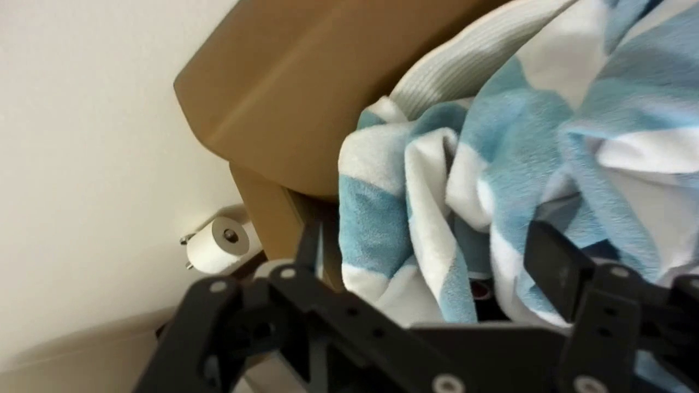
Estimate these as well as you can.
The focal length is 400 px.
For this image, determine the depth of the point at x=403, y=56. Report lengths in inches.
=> 19.1
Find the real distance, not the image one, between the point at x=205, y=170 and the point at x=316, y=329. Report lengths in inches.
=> 31.4
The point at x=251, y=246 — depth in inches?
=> 55.1
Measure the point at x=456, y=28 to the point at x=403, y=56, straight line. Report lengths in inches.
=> 2.7
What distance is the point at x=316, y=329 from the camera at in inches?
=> 3.7
